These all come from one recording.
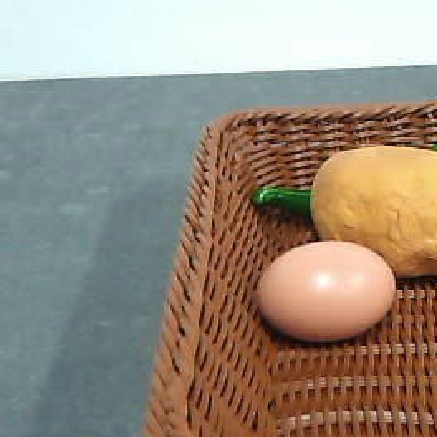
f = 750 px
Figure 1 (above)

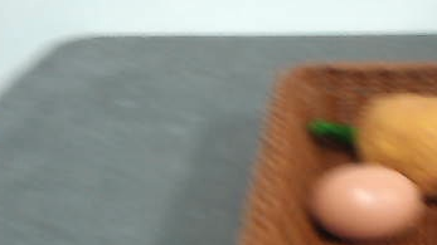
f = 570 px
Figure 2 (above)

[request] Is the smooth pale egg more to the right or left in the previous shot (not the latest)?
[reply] right
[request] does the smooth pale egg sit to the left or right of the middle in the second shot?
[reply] right
